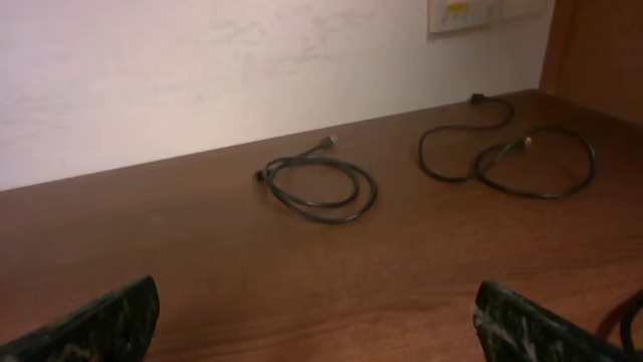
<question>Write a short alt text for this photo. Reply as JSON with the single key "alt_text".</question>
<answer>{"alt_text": "Black cables lying loosely looped on a brown wooden surface against a pale wall, with gripper fingers at the bottom edge."}</answer>
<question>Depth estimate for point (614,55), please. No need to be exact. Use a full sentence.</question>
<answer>In camera coordinates, point (614,55) has a depth of 20in.</answer>
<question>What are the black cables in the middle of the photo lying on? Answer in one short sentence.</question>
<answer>The black cables are lying on a brown wooden surface.</answer>
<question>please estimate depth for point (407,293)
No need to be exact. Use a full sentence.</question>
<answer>Point (407,293) is at a depth of 11in.</answer>
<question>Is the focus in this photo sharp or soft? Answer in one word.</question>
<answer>Soft</answer>
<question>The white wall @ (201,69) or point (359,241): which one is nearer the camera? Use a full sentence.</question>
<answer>Comparing the white wall @ (201,69) with point (359,241), the nearer to the camera is point (359,241).</answer>
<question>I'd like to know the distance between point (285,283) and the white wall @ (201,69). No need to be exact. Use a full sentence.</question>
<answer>Measured point to point, point (285,283) and the white wall @ (201,69) are 16in apart.</answer>
